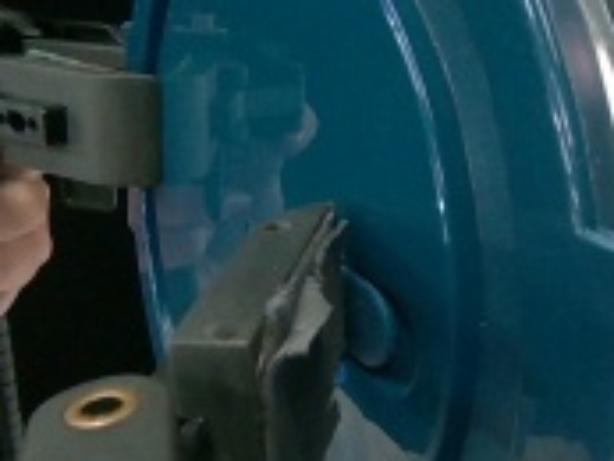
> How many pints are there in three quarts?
There are six pints in three quarts.
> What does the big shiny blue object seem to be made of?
Glossy plastic
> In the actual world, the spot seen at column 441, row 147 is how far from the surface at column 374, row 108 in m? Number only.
0.015
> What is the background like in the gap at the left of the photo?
Very dark, almost black
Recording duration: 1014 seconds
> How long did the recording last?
The recording lasted 1014 seconds.
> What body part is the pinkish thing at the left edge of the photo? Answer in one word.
Hand
